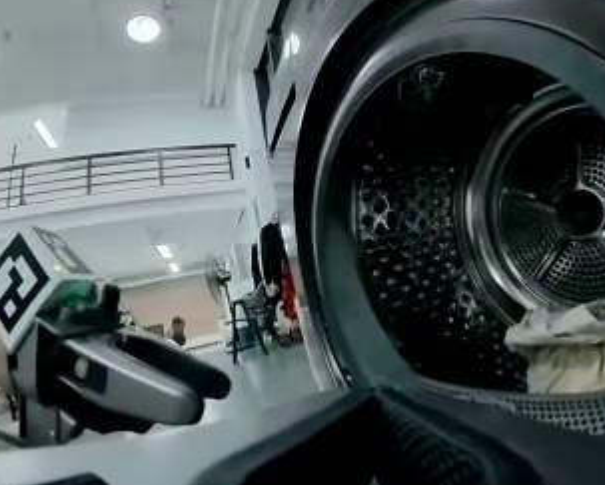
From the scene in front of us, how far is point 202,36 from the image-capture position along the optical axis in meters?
4.57

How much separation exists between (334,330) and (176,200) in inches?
202.59

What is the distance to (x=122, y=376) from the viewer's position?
0.565 feet

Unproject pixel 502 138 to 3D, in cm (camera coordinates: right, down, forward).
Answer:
(42.4, -23.1, 53.6)

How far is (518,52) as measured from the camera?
122 mm

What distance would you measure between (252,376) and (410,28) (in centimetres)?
241.2

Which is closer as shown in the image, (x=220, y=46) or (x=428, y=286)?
(x=428, y=286)

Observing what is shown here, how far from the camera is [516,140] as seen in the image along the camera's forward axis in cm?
52.0

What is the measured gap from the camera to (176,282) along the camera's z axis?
5.47 meters

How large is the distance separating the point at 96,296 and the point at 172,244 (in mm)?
5843

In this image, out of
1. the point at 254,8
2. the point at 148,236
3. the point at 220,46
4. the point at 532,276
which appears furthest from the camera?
the point at 148,236

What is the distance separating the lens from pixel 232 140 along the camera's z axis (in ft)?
18.57

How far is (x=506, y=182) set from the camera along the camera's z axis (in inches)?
22.42

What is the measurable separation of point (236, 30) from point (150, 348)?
5.47 m

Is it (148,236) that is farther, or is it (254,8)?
(148,236)

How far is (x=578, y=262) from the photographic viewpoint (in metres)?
0.43

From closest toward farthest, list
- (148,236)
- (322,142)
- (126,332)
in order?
(126,332) < (322,142) < (148,236)

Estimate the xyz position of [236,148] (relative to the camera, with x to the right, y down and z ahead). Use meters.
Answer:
(-1.244, -1.707, 5.499)

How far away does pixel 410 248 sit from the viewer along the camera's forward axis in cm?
55.5

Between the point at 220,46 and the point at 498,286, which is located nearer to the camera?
the point at 498,286

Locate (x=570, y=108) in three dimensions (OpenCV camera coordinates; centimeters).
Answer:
(49.3, -26.2, 39.6)

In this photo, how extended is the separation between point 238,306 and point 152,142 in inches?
135.08

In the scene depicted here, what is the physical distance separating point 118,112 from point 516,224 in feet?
21.15
